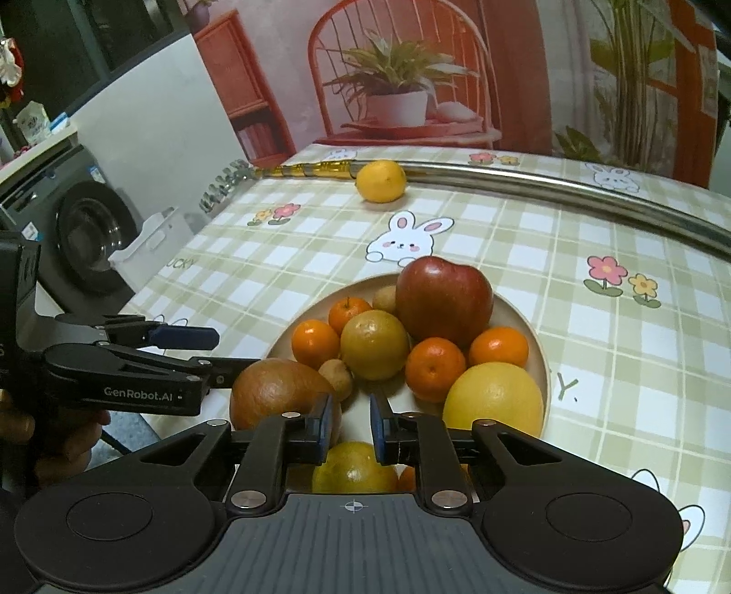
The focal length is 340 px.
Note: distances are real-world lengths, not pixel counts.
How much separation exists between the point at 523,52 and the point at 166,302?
0.743m

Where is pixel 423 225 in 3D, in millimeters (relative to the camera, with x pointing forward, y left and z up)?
(358, -79, 103)

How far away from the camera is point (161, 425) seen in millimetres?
274

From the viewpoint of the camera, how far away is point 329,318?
265mm

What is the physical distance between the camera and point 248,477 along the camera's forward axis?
0.202 feet

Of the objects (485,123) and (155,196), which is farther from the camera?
(155,196)

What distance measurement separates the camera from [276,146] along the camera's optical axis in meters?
0.874

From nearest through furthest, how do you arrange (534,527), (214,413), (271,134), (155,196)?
(534,527), (214,413), (271,134), (155,196)

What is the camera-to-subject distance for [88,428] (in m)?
0.159

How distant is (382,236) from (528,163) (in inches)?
10.25

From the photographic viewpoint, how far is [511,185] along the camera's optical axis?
345 millimetres

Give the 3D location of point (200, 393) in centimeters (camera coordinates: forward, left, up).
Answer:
(15.0, 7.2, -3.5)

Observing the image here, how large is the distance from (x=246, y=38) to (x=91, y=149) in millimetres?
1035

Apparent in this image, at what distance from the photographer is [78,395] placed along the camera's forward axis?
0.386ft

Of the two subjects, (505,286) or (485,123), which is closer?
(505,286)

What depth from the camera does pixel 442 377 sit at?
0.631 feet

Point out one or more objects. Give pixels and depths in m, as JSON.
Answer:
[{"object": "brown fruit", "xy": [274, 391], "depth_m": 0.144}, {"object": "plate", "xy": [539, 361], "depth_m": 0.186}, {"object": "lemon", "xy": [380, 181], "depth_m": 0.376}]

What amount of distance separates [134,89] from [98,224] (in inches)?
24.37
